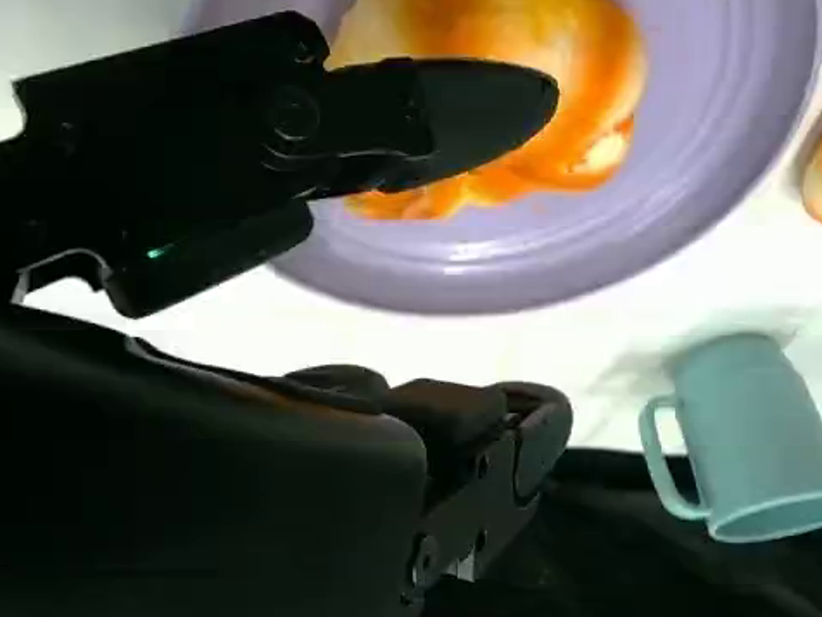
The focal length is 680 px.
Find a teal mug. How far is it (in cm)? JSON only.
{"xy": [772, 474], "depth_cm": 34.0}
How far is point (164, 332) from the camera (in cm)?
32.1
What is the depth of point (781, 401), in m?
0.361
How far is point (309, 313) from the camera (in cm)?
32.1
